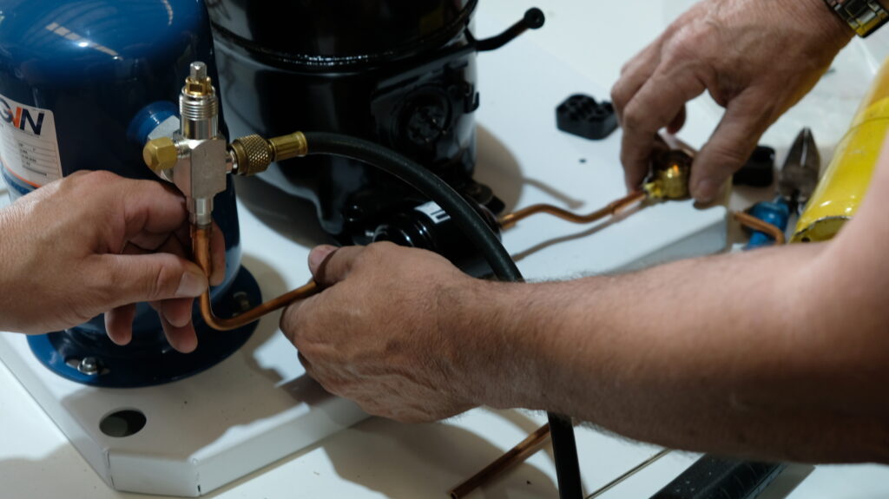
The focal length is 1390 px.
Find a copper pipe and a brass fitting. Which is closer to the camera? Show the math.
Copper pipe: pixel (570, 216), depth: about 106.1 cm
Brass fitting: pixel (265, 152), depth: about 83.5 cm
Depths: 83.5 < 106.1
Closer: brass fitting
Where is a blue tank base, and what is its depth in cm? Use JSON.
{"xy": [143, 357], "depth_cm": 93.4}
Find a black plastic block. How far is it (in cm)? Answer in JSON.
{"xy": [586, 117], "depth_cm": 116.1}
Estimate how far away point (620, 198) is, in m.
1.095
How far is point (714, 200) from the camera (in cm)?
109.3
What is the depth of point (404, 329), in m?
0.821
